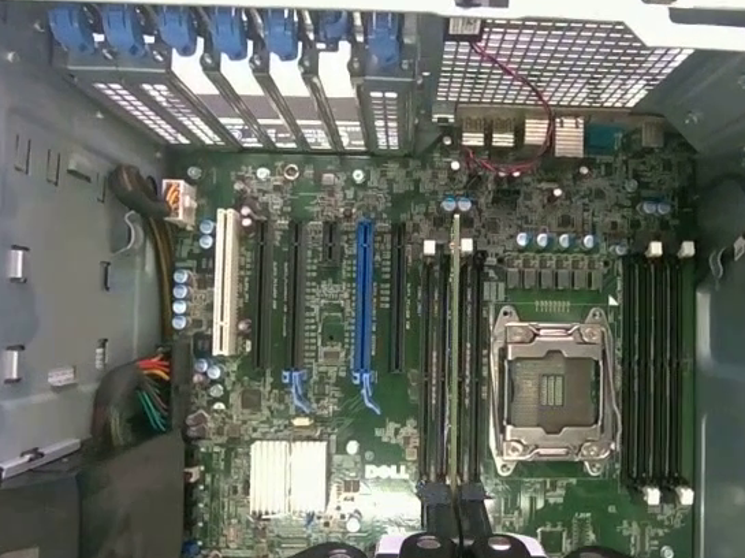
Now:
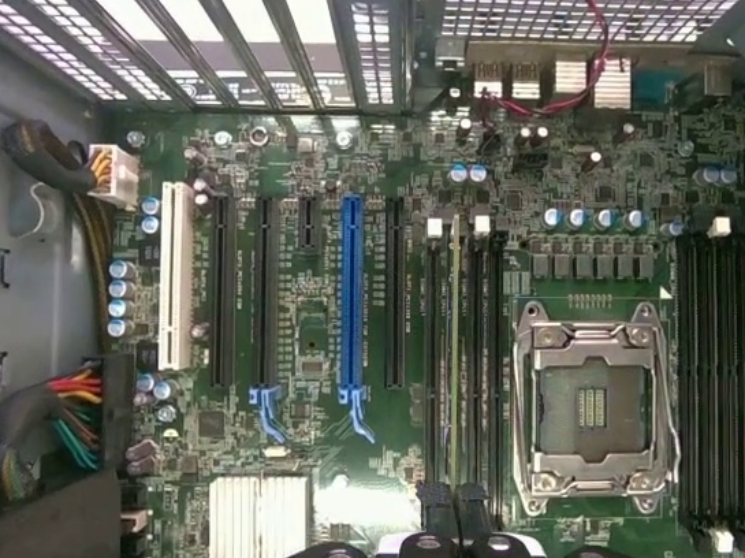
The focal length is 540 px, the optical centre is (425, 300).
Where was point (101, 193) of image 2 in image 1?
[172, 218]
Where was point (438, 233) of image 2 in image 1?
[432, 251]
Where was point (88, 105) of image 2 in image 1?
[159, 148]
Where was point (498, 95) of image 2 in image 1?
[481, 143]
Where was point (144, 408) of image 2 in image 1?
[198, 386]
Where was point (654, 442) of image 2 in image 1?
[601, 419]
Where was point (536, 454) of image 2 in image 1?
[507, 427]
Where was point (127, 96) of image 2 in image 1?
[191, 141]
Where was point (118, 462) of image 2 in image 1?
[181, 427]
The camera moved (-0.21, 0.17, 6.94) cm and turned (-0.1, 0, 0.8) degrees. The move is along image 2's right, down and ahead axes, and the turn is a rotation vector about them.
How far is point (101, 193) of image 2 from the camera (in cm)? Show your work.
Match in image 1: (172, 218)
Lens distortion: small
Without the rotation = (172, 218) rotated by (0.1, 0, -0.8) degrees = (171, 221)
Disparity in x = 171 − 101 = 70 px
Pixels from centre = 171 − 425 = -254 px
Depth = (focal length × move right − pixels from centre × move ahead) / disparity = (540 × (-0.21) − (-254) × 6.94) / 70 = (-113.4 − (-1762.76)) / 70 = 1649.36 / 70 = 23.6 cm
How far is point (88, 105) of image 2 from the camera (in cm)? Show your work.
Match in image 1: (159, 148)
Lens distortion: small
Without the rotation = (159, 148) rotated by (0.1, 0, -0.8) degrees = (157, 151)
Disparity in x = 157 − 88 = 69 px
Pixels from centre = 157 − 425 = -268 px
Depth = (focal length × move right − pixels from centre × move ahead) / disparity = (540 × (-0.21) − (-268) × 6.94) / 69 = (-113.4 − (-1859.92)) / 69 = 1746.52 / 69 = 25.3 cm
